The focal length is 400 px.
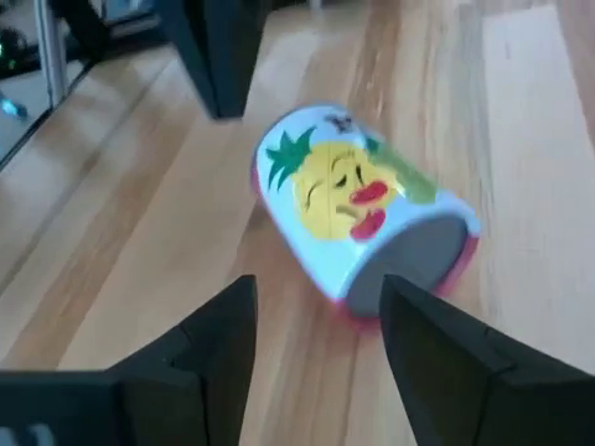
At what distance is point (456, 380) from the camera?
68 mm

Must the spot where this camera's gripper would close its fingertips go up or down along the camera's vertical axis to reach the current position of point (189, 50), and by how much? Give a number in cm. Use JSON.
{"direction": "up", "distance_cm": 8.4}

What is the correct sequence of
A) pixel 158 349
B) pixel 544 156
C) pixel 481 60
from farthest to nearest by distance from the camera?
pixel 481 60, pixel 544 156, pixel 158 349

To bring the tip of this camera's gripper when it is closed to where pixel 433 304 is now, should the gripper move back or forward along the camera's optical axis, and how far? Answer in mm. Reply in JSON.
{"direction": "back", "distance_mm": 24}

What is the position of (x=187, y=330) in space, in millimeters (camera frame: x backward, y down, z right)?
(-71, 19, -20)

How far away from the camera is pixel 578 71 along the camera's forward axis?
0.235 meters

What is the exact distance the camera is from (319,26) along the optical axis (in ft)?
1.238

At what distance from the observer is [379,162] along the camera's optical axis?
0.151 meters

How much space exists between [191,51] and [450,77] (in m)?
0.187

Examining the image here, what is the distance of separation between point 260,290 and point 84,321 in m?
0.115

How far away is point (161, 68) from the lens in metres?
0.442

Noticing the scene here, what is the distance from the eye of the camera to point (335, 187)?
149 millimetres

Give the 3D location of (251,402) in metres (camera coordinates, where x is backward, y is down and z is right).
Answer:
(-0.173, 0.079, -0.021)

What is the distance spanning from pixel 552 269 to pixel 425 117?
0.121 m

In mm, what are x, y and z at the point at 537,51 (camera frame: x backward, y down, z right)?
(-256, -107, 149)

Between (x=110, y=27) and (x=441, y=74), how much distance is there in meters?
0.464

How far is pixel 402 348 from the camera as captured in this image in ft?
0.294

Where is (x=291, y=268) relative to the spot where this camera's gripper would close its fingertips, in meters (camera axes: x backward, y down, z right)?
(-0.102, 0.004, -0.008)

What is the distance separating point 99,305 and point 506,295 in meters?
0.221

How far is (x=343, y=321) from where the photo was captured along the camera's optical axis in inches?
7.23

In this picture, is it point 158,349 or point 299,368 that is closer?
point 158,349

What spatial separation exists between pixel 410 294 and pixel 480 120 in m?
0.180

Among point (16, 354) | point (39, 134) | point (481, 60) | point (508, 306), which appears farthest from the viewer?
point (39, 134)

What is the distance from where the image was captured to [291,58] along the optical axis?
1.165 ft

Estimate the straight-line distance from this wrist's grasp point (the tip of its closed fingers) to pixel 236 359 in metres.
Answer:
0.038

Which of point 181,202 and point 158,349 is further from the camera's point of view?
point 181,202

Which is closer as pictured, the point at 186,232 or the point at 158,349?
the point at 158,349
